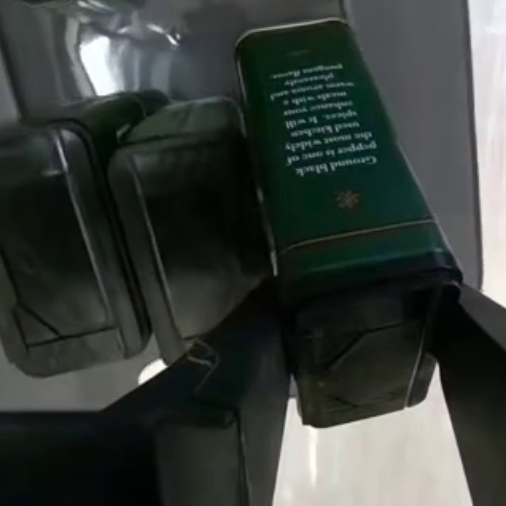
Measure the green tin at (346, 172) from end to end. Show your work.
True size ≈ 9.2 cm
Opposite edges: (316, 22), (394, 409)
Size in the image = sqrt((394 - 316)^2 + (409 - 22)^2) = 395 px
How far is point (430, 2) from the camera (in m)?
0.199
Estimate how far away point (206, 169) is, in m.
0.112
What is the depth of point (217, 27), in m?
0.187
